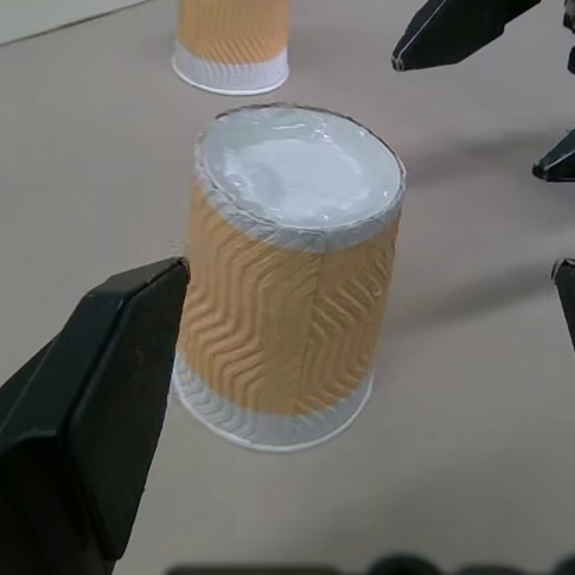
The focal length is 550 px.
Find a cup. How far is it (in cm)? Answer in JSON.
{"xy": [230, 52], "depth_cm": 29.6}
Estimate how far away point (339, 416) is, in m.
0.175
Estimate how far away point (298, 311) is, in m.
0.141
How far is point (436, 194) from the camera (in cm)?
26.9
